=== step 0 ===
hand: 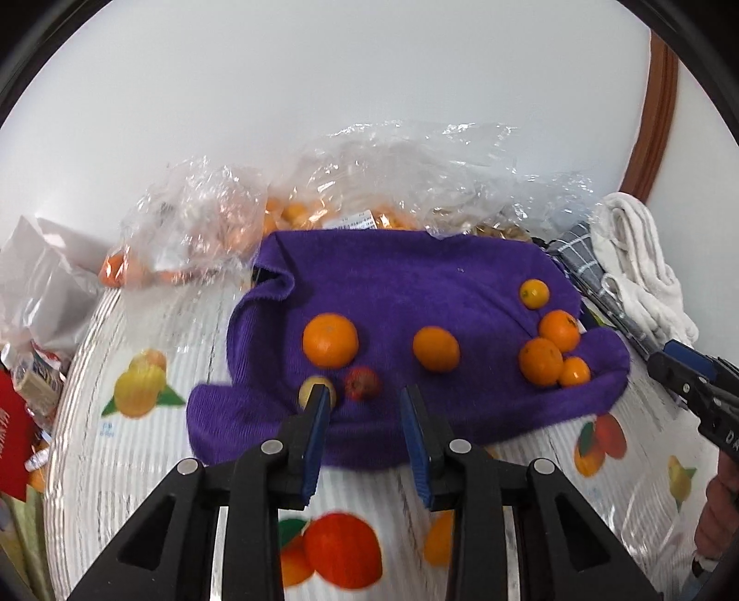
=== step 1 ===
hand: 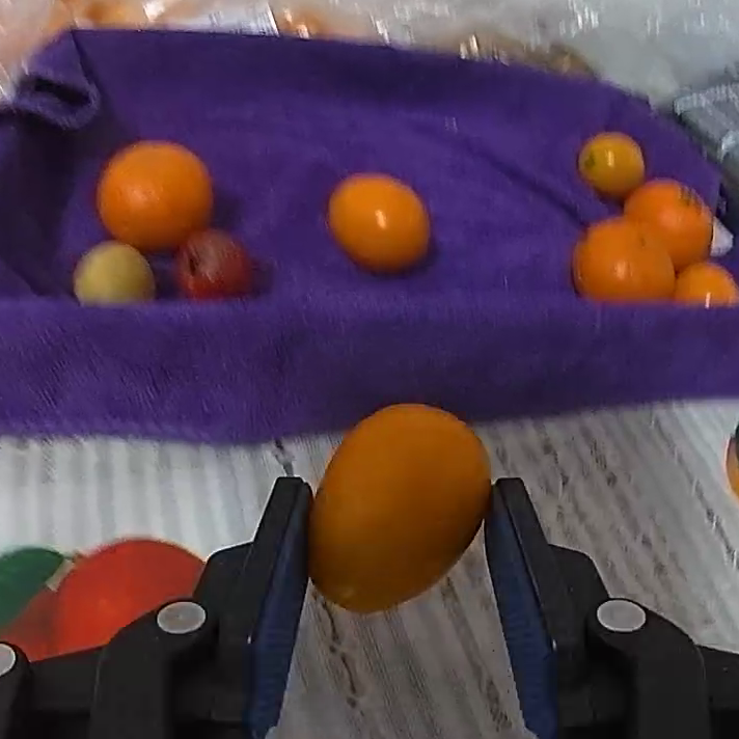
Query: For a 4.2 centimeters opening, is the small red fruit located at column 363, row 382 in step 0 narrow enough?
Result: Yes
